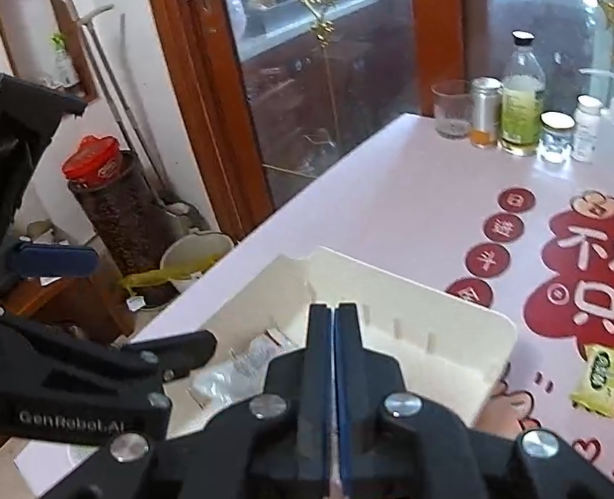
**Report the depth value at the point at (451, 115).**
0.710 m

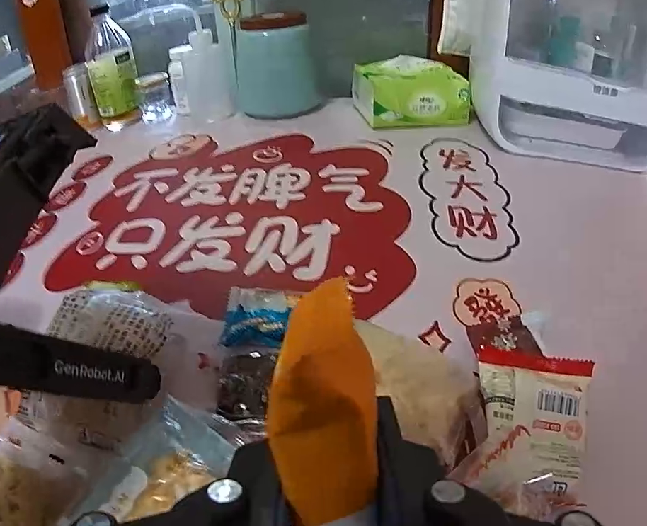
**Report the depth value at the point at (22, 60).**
1.334 m

